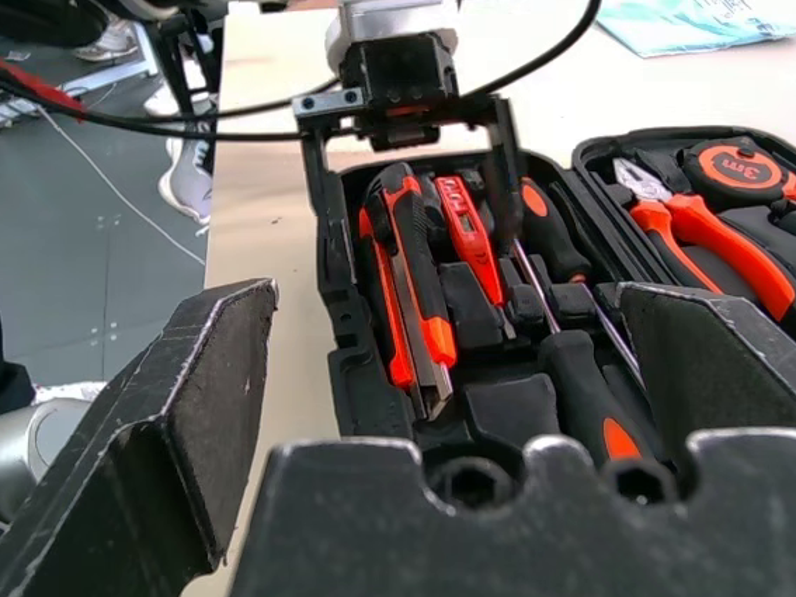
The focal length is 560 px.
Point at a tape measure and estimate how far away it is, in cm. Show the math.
Location: (732, 172)
Edge pixels: (688, 178), (782, 168)
Apparent size = √((782 - 688)² + (178 - 168)²) = 95 px
Physical size ≈ 5.6 cm
Depth = focal length · physical size / apparent size = 560 · 5.6 / 95 = 33.0 cm
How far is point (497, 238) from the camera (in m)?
0.279
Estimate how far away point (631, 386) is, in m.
0.224
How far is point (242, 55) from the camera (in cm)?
52.8
